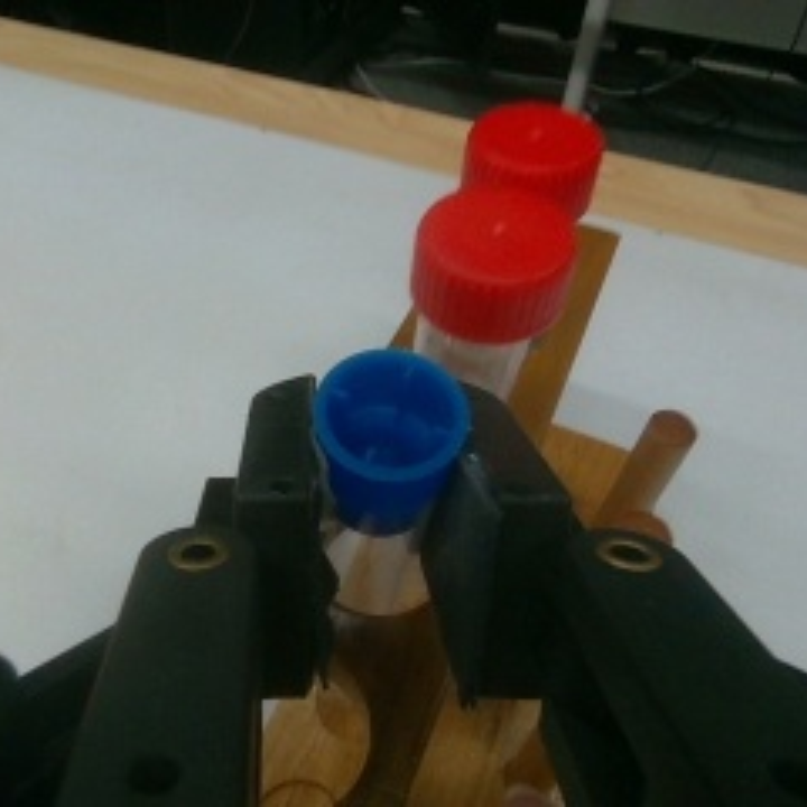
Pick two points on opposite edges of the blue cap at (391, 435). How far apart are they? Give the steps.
Physical size ~ 2.1 cm
Endpoints: (391, 351), (391, 532)
Size in the image = 532 - 351 = 181 px
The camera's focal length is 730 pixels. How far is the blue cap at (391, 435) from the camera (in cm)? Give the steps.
Depth = focal length * physical size / size in the image = 730 * 2.1 / 181 = 8.5 cm
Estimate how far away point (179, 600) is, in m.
0.06
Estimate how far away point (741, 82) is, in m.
1.73
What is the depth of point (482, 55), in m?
1.52
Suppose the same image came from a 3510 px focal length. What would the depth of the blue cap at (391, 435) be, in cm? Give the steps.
Depth = focal length * physical size / size in the image = 3510 * 2.1 / 181 = 40.7 cm
